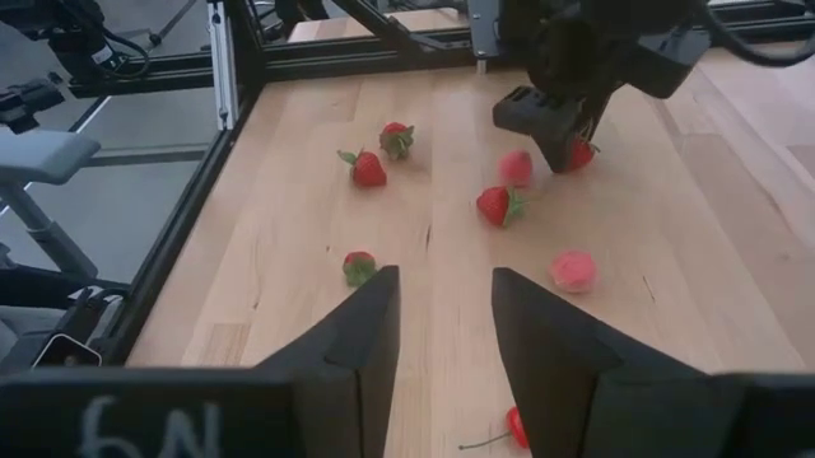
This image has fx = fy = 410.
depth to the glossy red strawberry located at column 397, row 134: 16.5 inches
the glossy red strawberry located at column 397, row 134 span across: 1.3 inches
